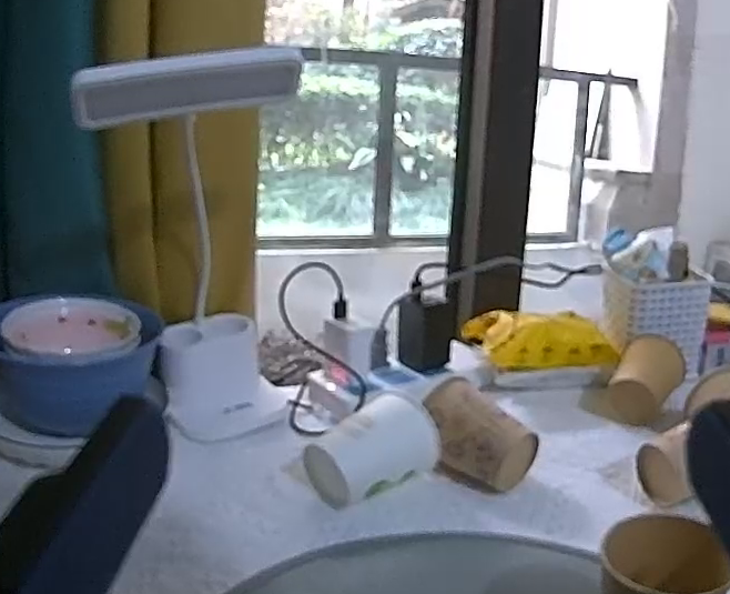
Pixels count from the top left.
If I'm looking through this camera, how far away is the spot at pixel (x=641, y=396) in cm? 59.1
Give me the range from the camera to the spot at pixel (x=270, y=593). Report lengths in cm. 38.3
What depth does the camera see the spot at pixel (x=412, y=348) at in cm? 65.7
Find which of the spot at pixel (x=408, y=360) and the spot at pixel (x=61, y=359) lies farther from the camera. spot at pixel (x=408, y=360)
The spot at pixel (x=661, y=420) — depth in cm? 60.2
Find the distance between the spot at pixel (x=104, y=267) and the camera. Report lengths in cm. 59.2
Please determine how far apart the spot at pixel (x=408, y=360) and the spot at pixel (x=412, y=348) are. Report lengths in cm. 1.4
